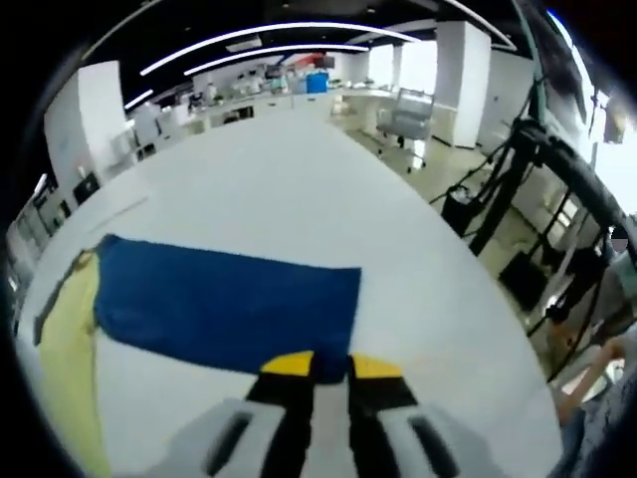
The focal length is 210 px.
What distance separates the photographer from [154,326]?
0.13 meters

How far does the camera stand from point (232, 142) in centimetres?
47.1

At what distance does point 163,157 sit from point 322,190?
725mm

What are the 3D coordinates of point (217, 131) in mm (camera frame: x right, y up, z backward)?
(-436, 494, -639)

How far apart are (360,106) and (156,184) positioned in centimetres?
295.3

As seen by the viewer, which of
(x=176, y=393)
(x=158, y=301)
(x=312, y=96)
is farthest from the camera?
(x=312, y=96)

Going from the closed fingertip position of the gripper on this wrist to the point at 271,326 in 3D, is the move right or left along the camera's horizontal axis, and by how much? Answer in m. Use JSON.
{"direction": "left", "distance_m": 0.051}

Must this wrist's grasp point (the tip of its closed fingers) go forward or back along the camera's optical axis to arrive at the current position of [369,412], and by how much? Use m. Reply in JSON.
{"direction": "back", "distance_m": 0.070}

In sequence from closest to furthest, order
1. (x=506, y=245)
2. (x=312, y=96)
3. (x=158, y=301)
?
(x=158, y=301) < (x=506, y=245) < (x=312, y=96)

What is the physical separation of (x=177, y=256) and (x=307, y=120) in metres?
0.60

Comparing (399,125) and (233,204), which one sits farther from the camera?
(399,125)

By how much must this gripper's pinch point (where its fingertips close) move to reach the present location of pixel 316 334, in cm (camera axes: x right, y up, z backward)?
(-1.9, 0.4, -0.5)

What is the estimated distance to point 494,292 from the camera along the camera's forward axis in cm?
14.5

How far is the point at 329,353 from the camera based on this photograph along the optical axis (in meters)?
0.12

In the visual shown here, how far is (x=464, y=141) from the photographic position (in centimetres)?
295.9

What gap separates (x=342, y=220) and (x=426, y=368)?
0.16 m

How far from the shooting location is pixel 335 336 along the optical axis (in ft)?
0.43

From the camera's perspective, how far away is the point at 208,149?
462 millimetres

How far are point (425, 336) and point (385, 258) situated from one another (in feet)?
0.25

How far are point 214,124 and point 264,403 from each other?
488.2 centimetres

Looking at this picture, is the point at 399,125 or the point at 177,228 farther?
the point at 399,125

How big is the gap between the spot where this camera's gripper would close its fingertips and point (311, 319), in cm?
2.9

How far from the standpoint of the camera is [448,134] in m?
2.59

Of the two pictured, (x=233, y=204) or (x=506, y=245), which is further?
(x=506, y=245)

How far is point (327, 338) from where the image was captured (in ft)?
0.43

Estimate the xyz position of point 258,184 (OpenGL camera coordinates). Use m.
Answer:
(-0.100, 0.104, -0.280)

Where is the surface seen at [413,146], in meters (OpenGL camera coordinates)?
(1.265, 1.610, -2.590)
